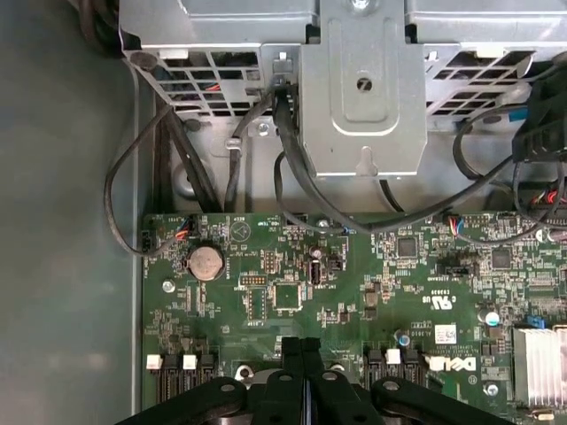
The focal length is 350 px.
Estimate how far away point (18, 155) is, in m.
0.120
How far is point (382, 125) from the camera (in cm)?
13.6
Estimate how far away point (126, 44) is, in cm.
14.3
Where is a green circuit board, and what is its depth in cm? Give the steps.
Position in the image: (349, 289)
Edges: (143, 270), (514, 326)
Apparent size = sqrt((514 - 143)**2 + (326 - 270)**2) = 375 px
Actual size ~ 22.9 cm
Distance = focal length * actual size / apparent size = 350 * 22.9 / 375 = 21.4 cm
